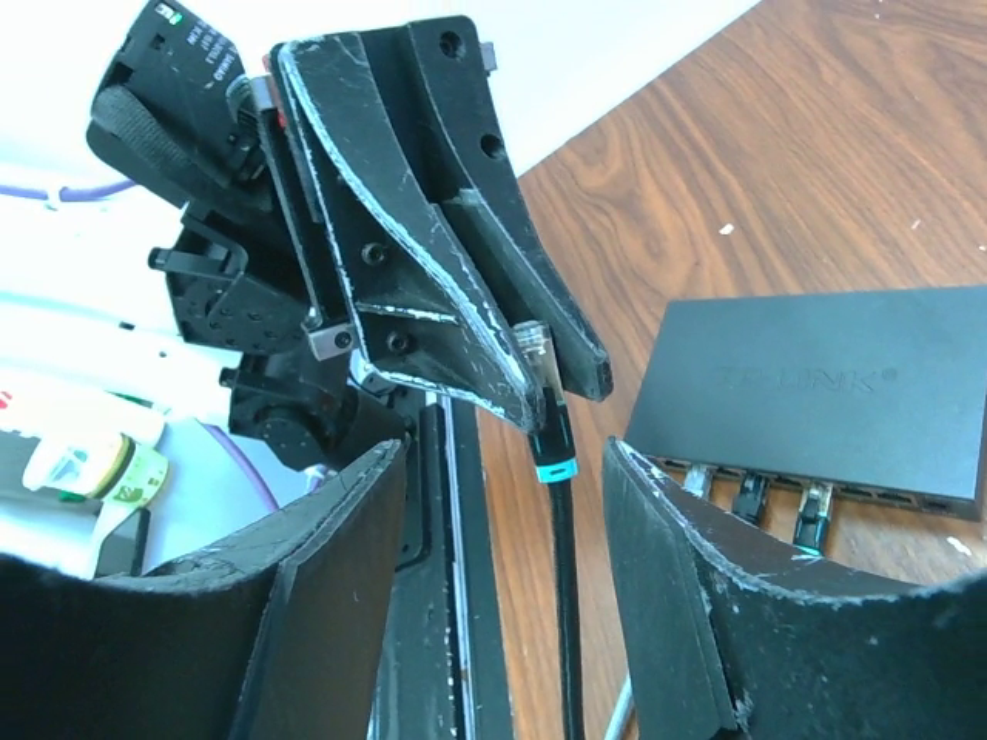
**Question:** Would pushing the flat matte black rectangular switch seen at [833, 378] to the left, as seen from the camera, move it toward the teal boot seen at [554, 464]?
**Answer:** yes

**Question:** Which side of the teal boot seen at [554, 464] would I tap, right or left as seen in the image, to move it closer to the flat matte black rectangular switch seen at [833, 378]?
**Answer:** left

